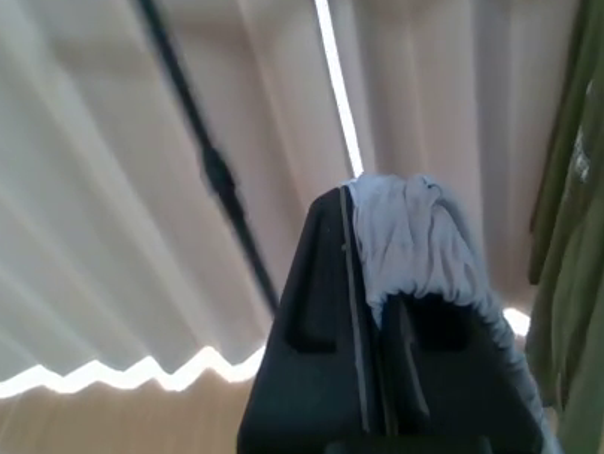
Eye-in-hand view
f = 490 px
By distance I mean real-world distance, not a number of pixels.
Between pixel (175, 58) and pixel (149, 315), the distance is 0.88 metres.
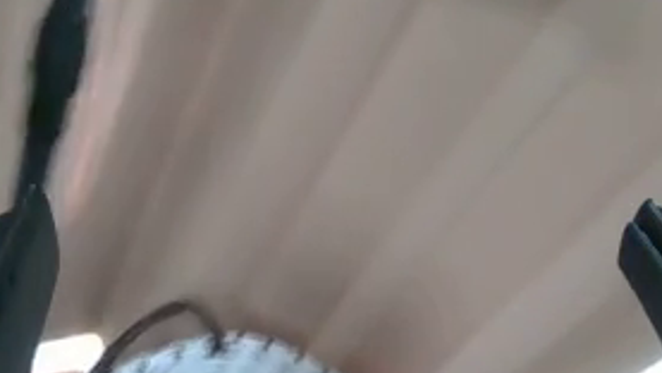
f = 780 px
Between pixel (264, 37) and pixel (161, 123), the distance is 0.18 metres.
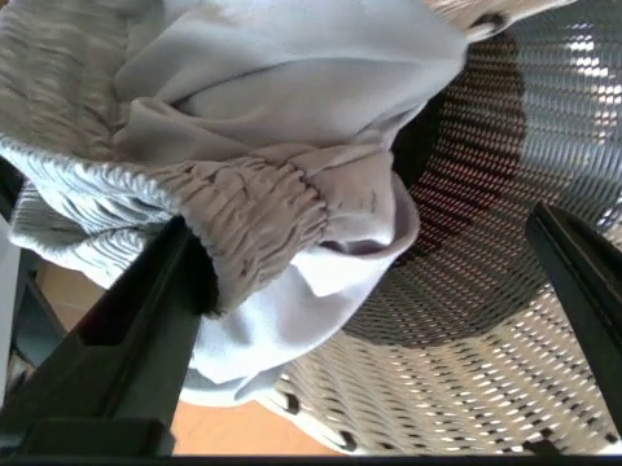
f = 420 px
Between pixel (423, 196) and pixel (468, 198), the distance is 0.07 metres.
